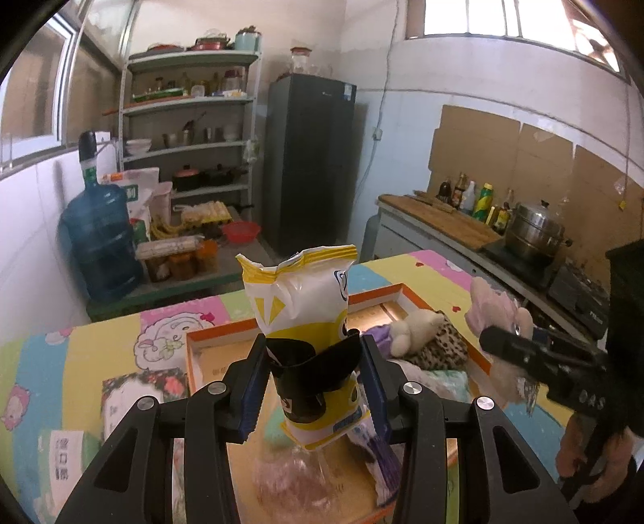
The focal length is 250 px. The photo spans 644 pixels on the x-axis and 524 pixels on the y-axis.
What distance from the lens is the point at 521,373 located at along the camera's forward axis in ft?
0.376

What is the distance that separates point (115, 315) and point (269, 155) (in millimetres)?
1638

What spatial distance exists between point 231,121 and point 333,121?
84.8cm

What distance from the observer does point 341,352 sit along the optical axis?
0.102 meters

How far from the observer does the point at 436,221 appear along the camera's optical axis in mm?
993

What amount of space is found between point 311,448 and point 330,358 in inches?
2.59

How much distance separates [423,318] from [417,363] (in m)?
0.048

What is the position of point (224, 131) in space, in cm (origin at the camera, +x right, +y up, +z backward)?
(-75.9, 117.1, -167.7)

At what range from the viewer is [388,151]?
1.719 m

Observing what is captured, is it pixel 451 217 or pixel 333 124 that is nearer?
pixel 451 217

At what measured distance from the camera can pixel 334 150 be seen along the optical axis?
5.893 feet

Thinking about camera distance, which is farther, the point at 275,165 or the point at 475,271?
the point at 275,165

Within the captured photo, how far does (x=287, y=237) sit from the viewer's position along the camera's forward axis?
2007mm

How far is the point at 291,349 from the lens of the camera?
97 millimetres

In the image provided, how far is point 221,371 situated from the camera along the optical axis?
0.766ft

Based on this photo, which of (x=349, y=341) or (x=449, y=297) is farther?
(x=449, y=297)

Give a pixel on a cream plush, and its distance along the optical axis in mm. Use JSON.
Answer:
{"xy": [414, 327], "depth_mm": 236}

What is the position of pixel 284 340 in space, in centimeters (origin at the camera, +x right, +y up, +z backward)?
(-1.3, -2.6, -9.7)
